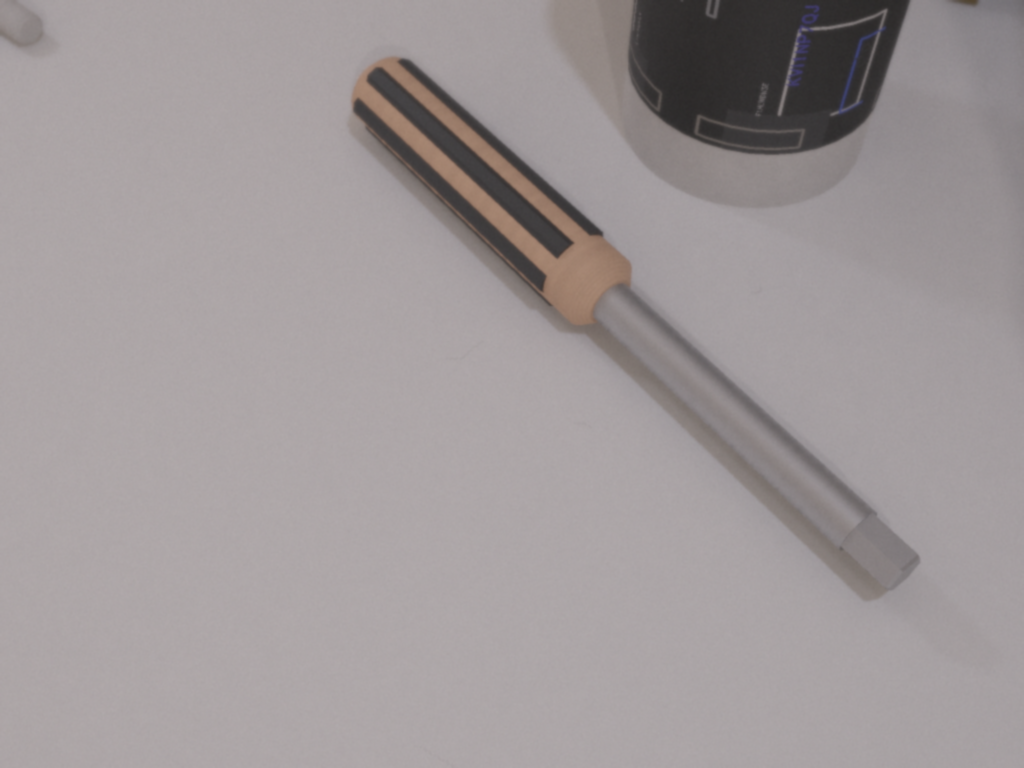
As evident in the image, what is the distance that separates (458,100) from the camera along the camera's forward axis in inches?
10.79

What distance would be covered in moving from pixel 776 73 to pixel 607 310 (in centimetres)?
5.4

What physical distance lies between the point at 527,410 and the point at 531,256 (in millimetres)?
29

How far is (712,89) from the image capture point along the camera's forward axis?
23.4 cm

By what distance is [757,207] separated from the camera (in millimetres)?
256

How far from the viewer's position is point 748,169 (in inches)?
9.73

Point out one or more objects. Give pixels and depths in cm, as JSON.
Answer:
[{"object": "screwdriver", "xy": [602, 293], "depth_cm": 22.5}]

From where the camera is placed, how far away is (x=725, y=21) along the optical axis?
0.728 ft

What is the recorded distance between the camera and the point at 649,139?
0.841 feet

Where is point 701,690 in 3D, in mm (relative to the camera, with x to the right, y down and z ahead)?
(30, 48, 194)

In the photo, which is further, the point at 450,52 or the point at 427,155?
the point at 450,52

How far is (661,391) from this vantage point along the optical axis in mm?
228

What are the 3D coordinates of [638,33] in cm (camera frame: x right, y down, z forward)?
(2.5, -7.0, 24.5)

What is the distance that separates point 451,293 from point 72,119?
3.82 inches

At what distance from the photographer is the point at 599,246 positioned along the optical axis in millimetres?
227

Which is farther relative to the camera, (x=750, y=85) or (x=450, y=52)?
(x=450, y=52)

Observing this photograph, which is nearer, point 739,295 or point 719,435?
point 719,435

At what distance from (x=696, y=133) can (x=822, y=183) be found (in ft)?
0.101
